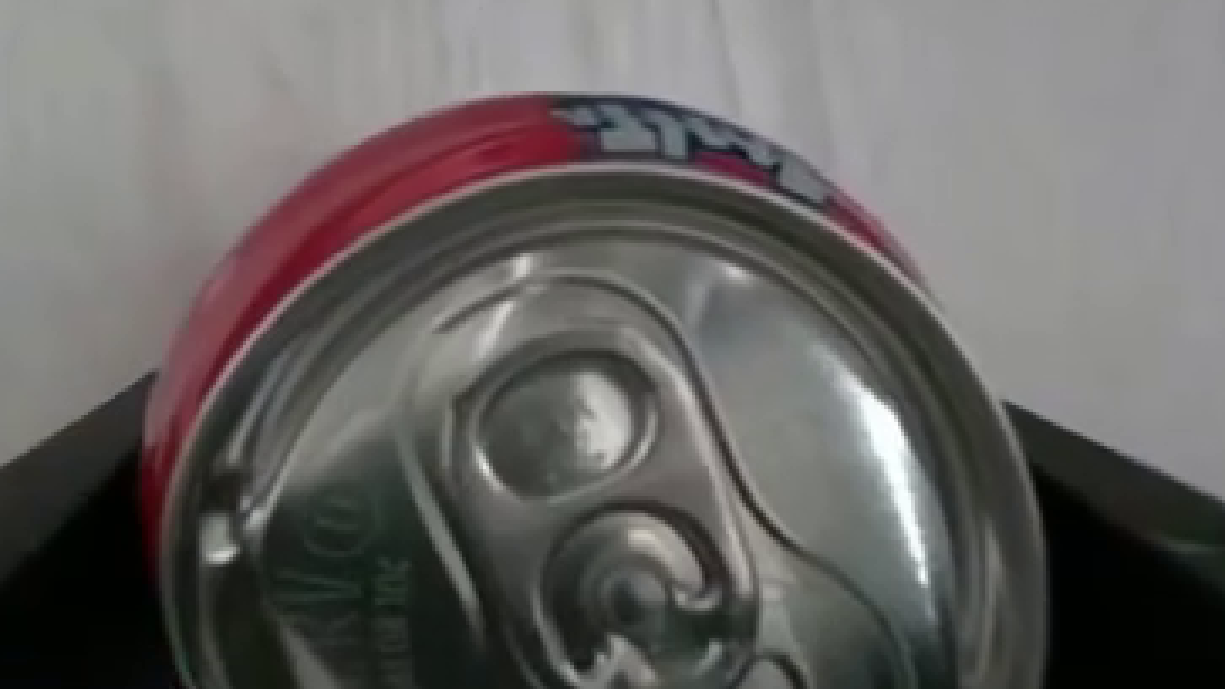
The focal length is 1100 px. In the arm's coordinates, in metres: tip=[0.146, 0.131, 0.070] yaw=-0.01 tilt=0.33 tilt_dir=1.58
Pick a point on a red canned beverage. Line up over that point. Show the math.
Red canned beverage: pixel (605, 515)
Where the gripper would land: (569, 418)
Error right in the picture ≈ -0.001 m
Error up in the picture ≈ 0.001 m
Picture right, in the arm's axes = (cos(yaw), sin(yaw)) = (cos(-0.01), sin(-0.01)) = (1.000, -0.010)
Picture up, in the arm's axes = (-sin(yaw), cos(yaw)) = (0.010, 1.000)
Move = error right · picture right + error up · picture up = -0.001 · (1.000, -0.010) + 0.001 · (0.010, 1.000) = (-0.001, 0.001) m
New position = tip + move = (0.146, 0.131) + (-0.001, 0.001) = (0.145, 0.132) m
Length of the move = √((-0.001)² + 0.001²) = 0.001 m
Lined up already (within 0.02 m)? 0.001 < 0.02, so yes
